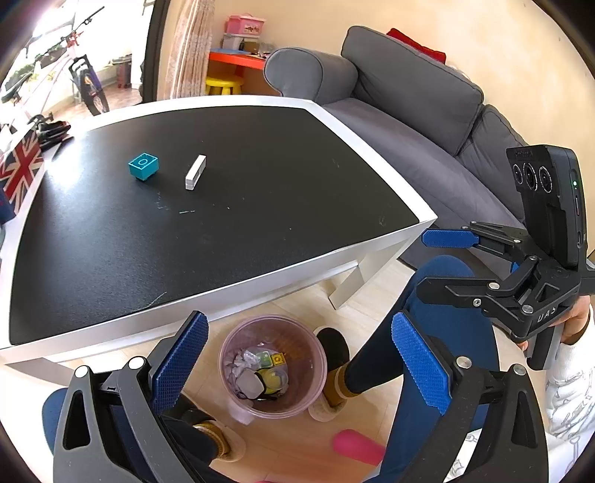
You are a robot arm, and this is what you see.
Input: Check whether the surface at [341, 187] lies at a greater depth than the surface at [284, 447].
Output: no
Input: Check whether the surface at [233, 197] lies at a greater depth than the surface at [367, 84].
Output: no
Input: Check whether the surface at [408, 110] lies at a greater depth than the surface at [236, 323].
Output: yes
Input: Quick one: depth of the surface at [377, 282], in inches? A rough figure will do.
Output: approximately 34 inches
